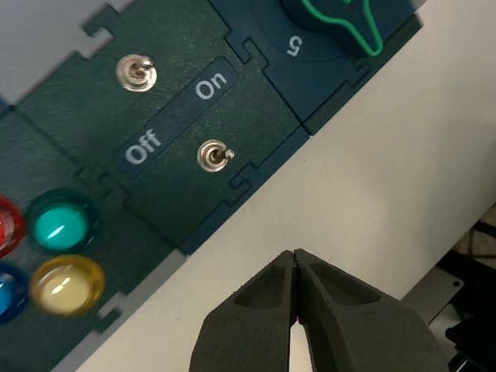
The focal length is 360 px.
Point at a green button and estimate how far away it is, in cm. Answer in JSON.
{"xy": [61, 229], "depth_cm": 16.3}
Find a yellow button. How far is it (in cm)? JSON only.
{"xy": [68, 279], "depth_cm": 16.7}
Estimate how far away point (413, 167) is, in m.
0.353
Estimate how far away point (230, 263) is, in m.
0.306
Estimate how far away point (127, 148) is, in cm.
17.6
